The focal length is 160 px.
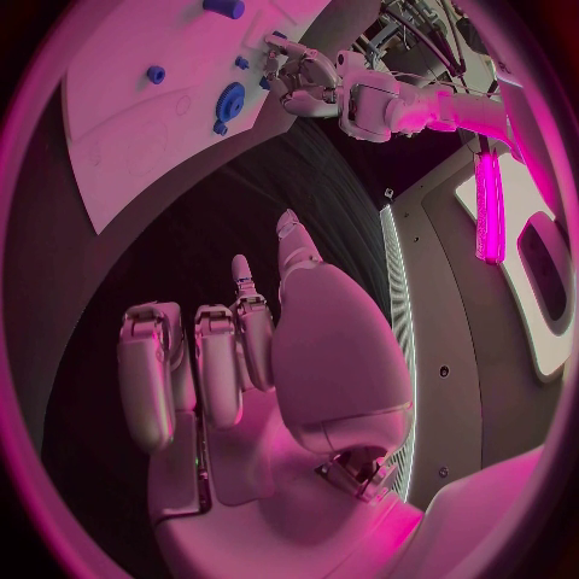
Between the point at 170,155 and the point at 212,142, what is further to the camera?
the point at 212,142

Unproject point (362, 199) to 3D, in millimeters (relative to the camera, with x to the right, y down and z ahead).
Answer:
(1063, -979, 1936)

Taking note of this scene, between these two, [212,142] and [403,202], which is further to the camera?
[403,202]

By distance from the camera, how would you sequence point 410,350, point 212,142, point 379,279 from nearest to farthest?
point 212,142 < point 410,350 < point 379,279

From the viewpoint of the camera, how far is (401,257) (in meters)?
1.636

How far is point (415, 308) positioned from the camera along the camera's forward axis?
4.098 ft

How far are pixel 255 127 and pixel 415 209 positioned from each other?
2.340 m

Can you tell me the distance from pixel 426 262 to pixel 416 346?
0.744m

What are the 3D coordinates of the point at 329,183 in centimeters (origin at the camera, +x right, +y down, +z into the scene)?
(44.9, -83.1, 143.7)

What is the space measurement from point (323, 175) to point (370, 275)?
2.950ft

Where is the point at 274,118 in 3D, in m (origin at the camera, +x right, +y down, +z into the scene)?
(-0.033, -0.464, 0.436)

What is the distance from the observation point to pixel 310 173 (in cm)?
126.1

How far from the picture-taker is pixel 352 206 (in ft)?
5.293

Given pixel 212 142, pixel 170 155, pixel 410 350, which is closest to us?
pixel 170 155

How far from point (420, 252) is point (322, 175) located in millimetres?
1271

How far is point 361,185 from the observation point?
215.5 cm

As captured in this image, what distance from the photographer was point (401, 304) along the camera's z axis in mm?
1392

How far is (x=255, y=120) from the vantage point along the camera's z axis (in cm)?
32.5

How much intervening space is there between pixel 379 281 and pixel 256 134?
1.528m

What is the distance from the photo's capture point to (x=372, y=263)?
1.491m

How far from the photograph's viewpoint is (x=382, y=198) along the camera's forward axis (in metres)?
2.237

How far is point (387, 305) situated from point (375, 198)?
64.63 inches

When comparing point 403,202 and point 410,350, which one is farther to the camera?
point 403,202
